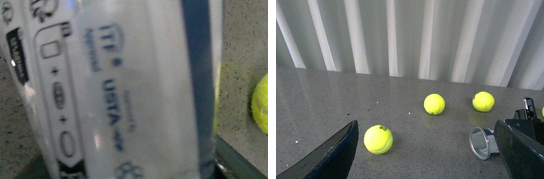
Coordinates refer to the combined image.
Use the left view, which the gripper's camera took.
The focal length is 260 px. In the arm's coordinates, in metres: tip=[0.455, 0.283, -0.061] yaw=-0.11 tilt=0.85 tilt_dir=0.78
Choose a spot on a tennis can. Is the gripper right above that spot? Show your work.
Tennis can: pixel (114, 50)
Spot straight below the gripper: (83, 110)
Offset right in the image ≈ -0.034 m, after correcting for the viewing angle (in raw pixels, the point is right of the landing spot)
Offset up in the image ≈ 0.019 m
Image right, in the arm's axes = (cos(yaw), sin(yaw)) = (cos(-0.11), sin(-0.11)) = (0.994, -0.110)
Image up, in the arm's axes = (-sin(yaw), cos(yaw)) = (0.110, 0.994)
Move = offset right * image right + offset up * image up = -0.034 * (0.994, -0.110) + 0.019 * (0.110, 0.994) = (-0.032, 0.023) m
Goal = tip + move = (0.455, 0.283) + (-0.032, 0.023) = (0.423, 0.306) m
Distance to move = sqrt((-0.032)^2 + 0.023^2) = 0.039 m
Lined up (within 0.02 m)? 0.039 >= 0.02, so no
